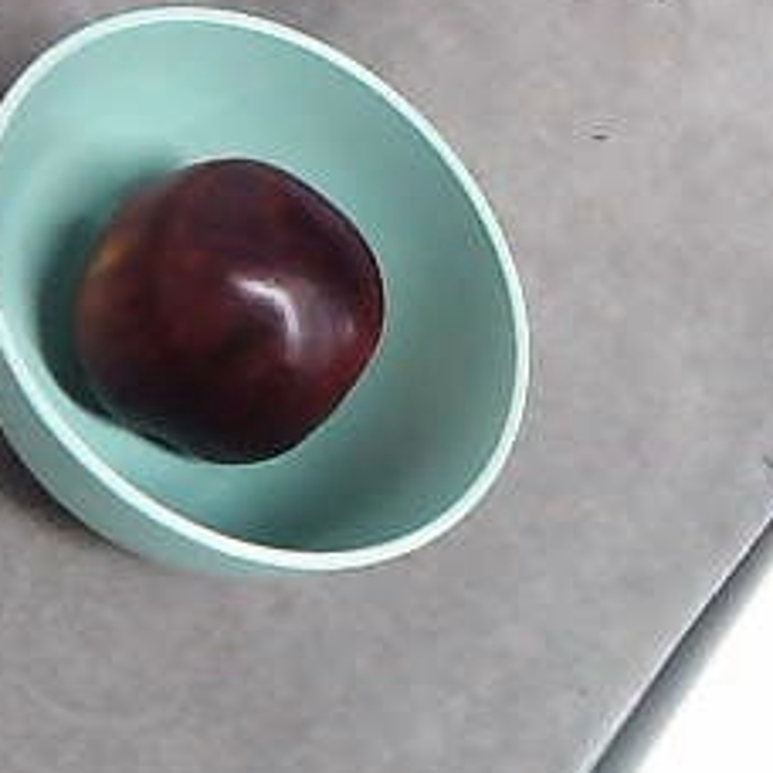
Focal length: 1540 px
> Does the width of the plum at pixel (x=232, y=310) fall short of 40 mm? Answer yes or no.
no
> The bowl at pixel (x=449, y=269) is where the plum at pixel (x=232, y=310) has to end up. Which way does it move, left or right?
right
